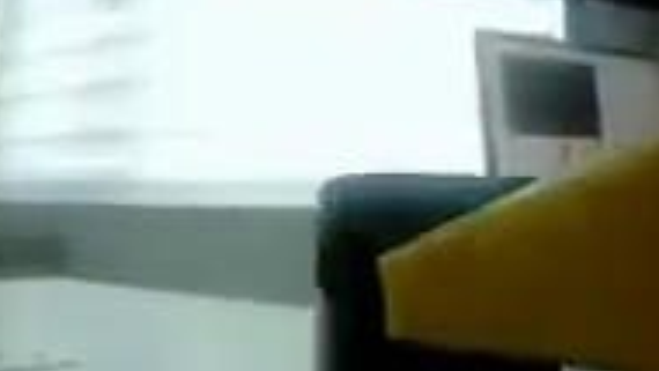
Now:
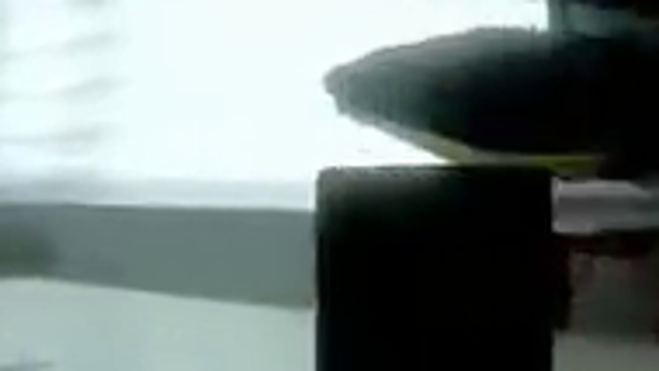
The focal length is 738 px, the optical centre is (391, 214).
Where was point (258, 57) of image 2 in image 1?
[276, 56]
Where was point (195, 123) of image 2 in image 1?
[214, 122]
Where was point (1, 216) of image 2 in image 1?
[20, 217]
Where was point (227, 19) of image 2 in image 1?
[244, 18]
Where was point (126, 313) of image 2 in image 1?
[147, 313]
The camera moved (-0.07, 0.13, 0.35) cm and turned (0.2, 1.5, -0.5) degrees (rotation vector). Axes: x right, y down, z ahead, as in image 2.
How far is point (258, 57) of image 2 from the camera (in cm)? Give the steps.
Match in image 1: (276, 56)
Lens distortion: small
With the camera's turn undone = (276, 56) rotated by (-0.2, -1.5, 0.5) degrees = (258, 57)
Disparity in x = 258 - 258 = 0 px, too small to triangulate
Estimated depth: about 148.7 cm
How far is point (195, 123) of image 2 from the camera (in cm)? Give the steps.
Match in image 1: (214, 122)
Lens distortion: small
With the camera's turn undone = (214, 122) rotated by (-0.2, -1.5, 0.5) degrees = (194, 122)
Disparity in x = 194 - 195 = -1 px, too small to triangulate
Estimated depth: about 155.7 cm
